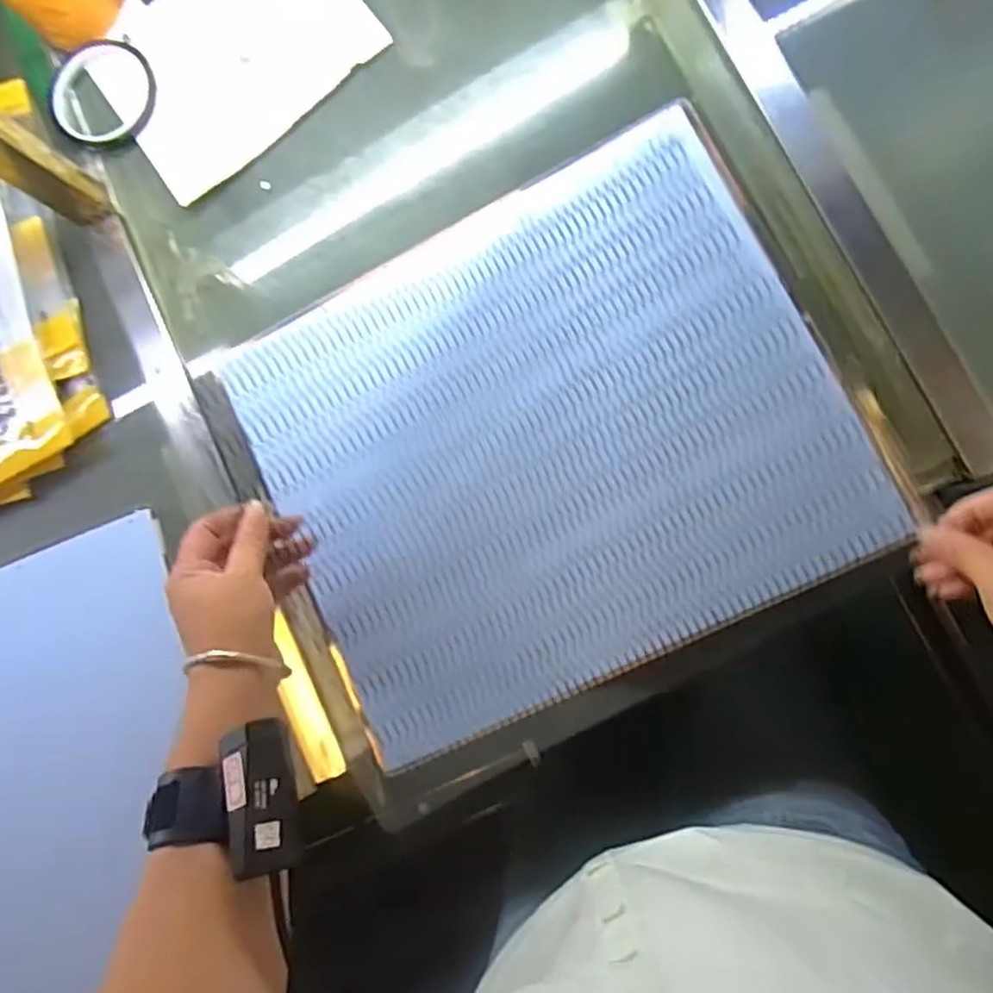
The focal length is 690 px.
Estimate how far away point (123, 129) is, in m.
0.57
